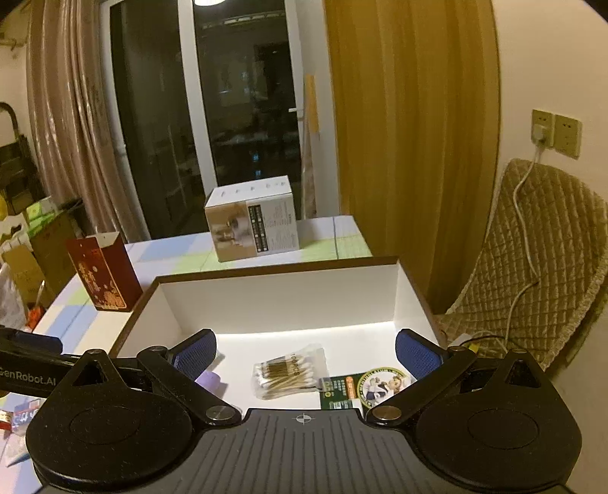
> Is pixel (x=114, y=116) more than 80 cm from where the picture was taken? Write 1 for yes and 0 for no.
1
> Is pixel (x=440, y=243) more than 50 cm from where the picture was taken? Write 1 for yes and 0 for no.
1
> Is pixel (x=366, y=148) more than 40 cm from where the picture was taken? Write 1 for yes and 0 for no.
1
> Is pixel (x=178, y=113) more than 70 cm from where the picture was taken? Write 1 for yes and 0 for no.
1
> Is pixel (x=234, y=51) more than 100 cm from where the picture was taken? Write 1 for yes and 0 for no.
1
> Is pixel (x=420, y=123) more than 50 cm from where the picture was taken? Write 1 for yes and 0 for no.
1
